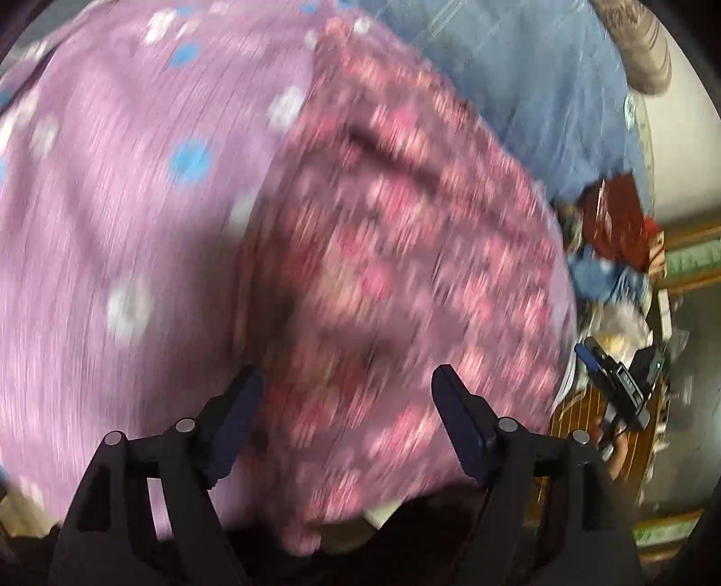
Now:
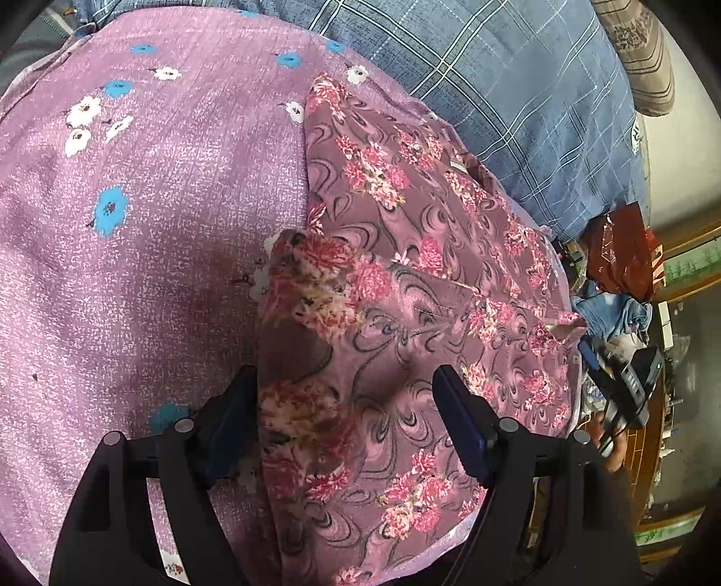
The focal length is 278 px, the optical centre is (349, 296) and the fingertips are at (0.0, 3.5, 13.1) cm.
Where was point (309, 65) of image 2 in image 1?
[324, 12]
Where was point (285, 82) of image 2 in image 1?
[305, 21]
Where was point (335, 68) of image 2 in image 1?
[345, 18]
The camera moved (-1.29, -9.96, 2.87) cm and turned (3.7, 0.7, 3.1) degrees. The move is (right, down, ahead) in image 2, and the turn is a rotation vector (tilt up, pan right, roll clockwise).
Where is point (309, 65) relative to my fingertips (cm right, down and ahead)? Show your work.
Same point in image 1: (324, 12)
Lens distortion: too large to triangulate
Estimated depth ≈ 16.8 cm
Right of the camera ≈ -3.3 cm
Down from the camera ≈ -18.9 cm
From the fingertips = (right, down, depth) − fingertips = (-3.3, -18.9, 16.8) − (0.0, 3.5, 13.1) = (-3.3, -22.4, 3.7) cm
Would closing now pinch that exact spot? no
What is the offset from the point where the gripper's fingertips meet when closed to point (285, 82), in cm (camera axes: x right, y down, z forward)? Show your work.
Same point in image 1: (305, 21)
Lens distortion: too large to triangulate
Estimated depth ≈ 15.2 cm
Right of the camera ≈ -4.5 cm
Down from the camera ≈ -15.3 cm
From the fingertips = (right, down, depth) − fingertips = (-4.5, -15.3, 15.2) − (0.0, 3.5, 13.1) = (-4.5, -18.8, 2.1) cm
Would closing now pinch that exact spot? no
